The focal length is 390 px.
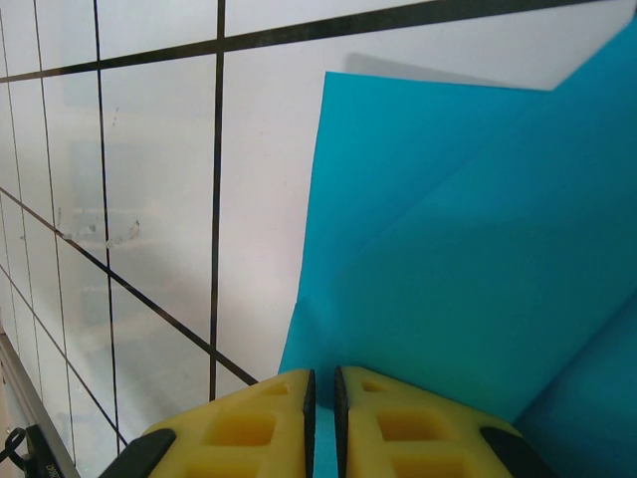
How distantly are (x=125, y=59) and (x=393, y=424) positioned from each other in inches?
6.54

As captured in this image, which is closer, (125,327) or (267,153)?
(267,153)

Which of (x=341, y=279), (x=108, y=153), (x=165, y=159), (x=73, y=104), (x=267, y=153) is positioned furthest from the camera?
(x=73, y=104)

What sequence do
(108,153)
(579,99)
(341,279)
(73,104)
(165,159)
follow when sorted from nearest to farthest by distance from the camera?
(579,99) → (341,279) → (165,159) → (108,153) → (73,104)

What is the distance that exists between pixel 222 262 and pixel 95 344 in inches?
6.39

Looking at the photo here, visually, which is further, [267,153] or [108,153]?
[108,153]

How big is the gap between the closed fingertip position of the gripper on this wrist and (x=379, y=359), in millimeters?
19

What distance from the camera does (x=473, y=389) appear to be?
0.224 ft

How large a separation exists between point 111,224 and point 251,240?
112 mm

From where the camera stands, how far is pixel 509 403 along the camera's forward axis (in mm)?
65

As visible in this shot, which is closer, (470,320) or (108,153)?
(470,320)

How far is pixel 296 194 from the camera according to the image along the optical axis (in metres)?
0.10

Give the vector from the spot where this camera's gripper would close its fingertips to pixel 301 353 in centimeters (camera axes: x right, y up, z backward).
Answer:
(-0.6, 0.7, -0.6)

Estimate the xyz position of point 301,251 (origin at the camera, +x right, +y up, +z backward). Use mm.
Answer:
(-4, -2, -101)

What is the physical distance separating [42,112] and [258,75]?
22.6cm

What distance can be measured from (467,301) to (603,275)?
0.02 meters

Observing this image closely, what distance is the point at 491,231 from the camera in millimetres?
62

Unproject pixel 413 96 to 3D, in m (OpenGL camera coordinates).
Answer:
(0.018, 0.027, -0.073)

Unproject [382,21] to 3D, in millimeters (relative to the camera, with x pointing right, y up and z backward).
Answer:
(13, 44, -77)

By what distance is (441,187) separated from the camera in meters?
0.07

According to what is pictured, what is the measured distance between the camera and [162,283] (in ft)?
0.53

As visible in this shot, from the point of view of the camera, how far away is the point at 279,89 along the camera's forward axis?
0.10 m

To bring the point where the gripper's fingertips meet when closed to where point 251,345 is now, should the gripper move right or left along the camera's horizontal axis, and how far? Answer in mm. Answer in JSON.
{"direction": "left", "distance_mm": 23}

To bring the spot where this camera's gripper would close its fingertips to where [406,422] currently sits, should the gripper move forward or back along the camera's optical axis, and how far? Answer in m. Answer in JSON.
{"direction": "back", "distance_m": 0.022}

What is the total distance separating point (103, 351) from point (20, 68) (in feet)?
0.70

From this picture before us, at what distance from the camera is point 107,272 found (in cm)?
20.6

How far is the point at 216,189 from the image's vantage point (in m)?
0.12
